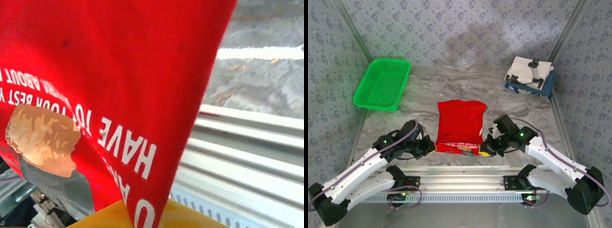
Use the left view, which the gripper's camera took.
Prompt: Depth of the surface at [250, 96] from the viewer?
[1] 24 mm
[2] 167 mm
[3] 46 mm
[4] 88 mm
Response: [2]

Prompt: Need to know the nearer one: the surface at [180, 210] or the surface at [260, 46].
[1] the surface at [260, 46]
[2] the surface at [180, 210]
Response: [2]

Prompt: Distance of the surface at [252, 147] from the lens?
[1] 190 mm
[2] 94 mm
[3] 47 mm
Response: [1]

